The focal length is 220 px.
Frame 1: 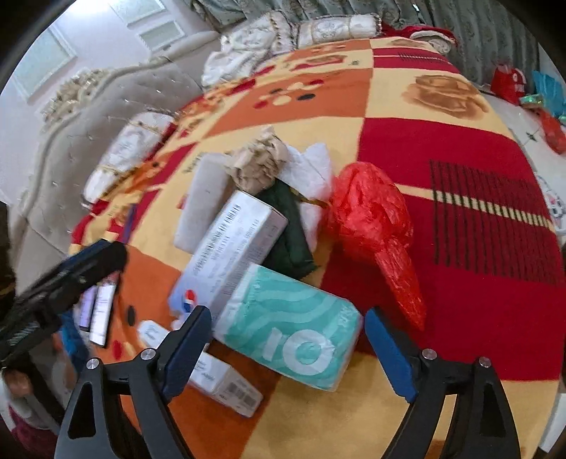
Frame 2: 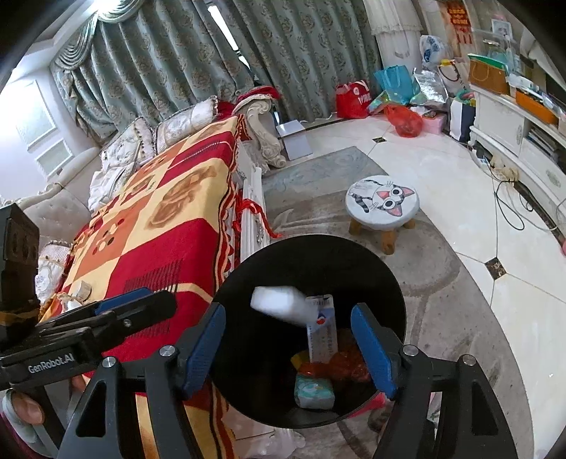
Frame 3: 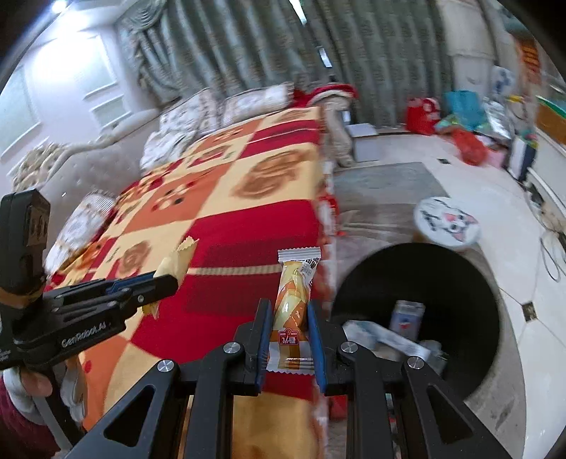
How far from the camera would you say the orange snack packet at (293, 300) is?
11.9cm

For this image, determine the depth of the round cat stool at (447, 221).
60.1cm

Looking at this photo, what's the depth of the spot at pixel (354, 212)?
101.3cm

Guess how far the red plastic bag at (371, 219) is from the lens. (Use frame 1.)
10.9cm

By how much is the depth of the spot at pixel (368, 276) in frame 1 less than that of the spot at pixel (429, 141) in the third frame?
120.7cm

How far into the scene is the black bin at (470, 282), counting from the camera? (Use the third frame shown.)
18.9cm

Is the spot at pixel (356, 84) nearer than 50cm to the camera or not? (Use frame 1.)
yes

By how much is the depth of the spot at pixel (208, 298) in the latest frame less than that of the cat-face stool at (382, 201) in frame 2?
41.3cm

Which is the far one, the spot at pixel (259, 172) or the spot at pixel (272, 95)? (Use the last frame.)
the spot at pixel (272, 95)

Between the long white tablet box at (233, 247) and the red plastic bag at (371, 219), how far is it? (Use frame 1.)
8.6cm

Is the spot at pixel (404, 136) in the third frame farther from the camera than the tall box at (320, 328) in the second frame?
yes

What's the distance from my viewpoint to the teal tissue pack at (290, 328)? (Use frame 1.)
10.8cm

